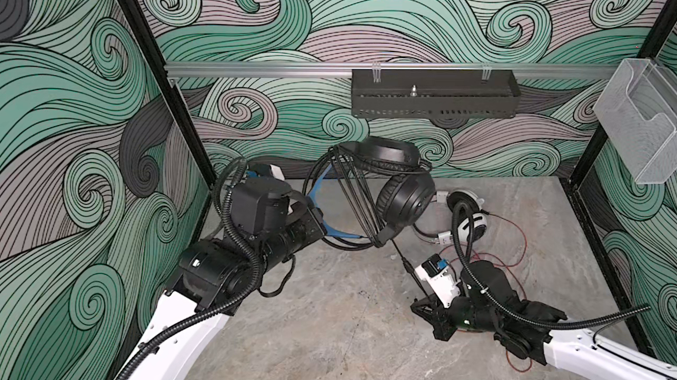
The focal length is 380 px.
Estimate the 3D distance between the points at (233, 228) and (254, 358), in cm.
53.0
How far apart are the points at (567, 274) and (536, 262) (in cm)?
8.3
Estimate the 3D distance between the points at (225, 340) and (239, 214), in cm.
57.1
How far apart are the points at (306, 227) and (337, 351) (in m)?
0.43
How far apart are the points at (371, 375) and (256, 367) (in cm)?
26.1
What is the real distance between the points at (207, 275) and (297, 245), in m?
0.16
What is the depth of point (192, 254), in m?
0.43
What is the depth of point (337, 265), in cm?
104.2
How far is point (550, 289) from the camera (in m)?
1.00
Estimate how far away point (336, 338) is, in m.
0.90
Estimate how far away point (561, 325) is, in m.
0.56
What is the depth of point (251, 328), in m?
0.92
